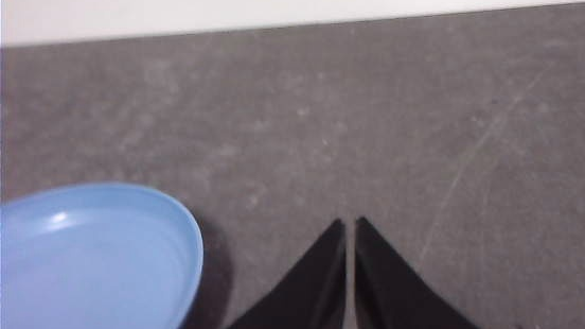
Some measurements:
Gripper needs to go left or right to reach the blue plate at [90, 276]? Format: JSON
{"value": "left"}
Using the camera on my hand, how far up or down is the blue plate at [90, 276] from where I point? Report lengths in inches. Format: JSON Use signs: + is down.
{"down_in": 4.9}
